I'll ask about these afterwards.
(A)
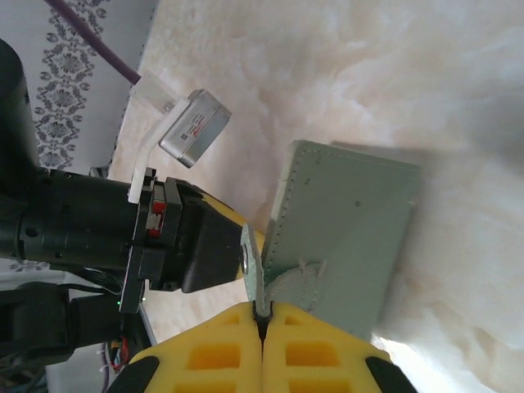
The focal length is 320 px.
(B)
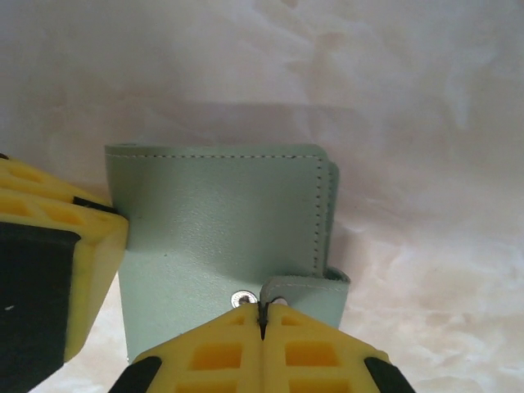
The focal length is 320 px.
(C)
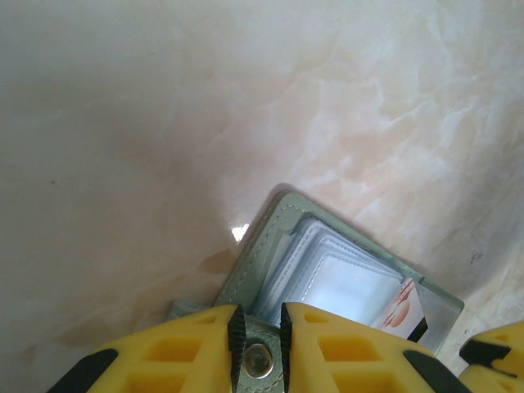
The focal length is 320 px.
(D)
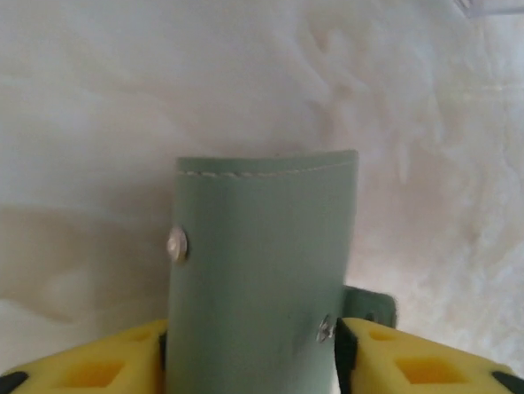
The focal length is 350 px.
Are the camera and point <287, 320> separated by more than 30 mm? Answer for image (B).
Yes
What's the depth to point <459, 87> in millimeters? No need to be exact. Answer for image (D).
162
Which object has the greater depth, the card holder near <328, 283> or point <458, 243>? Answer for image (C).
point <458, 243>
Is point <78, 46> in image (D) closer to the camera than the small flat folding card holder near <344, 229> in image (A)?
Yes
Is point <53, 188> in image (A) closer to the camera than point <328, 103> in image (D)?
No
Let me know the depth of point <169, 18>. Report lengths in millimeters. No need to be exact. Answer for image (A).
405
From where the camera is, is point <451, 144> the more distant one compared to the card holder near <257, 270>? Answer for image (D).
Yes
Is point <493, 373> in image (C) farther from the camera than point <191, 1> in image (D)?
Yes
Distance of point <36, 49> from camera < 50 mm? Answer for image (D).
No
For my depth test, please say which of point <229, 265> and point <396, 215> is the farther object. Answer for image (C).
point <396, 215>
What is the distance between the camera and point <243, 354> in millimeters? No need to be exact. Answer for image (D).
70
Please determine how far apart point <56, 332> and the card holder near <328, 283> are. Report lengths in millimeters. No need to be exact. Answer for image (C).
76
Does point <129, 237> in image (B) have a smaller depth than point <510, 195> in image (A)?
Yes
